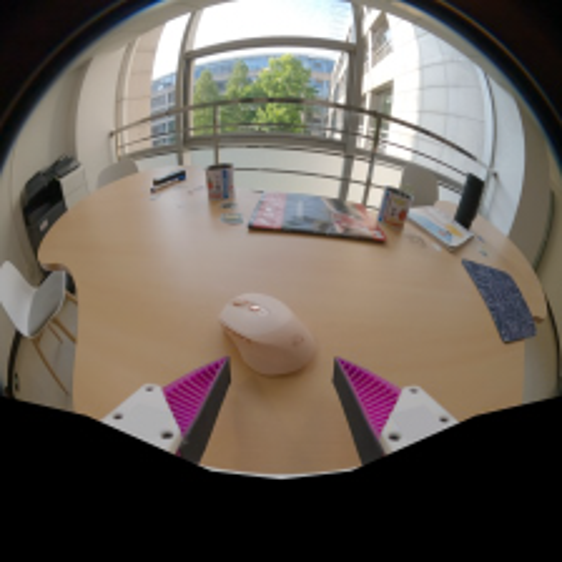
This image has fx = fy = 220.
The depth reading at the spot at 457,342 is 230 mm.
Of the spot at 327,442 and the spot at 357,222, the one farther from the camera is the spot at 357,222.
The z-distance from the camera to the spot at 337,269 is 335 mm.
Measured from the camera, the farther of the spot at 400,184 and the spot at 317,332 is the spot at 400,184.
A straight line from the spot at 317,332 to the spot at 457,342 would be 219 mm long.
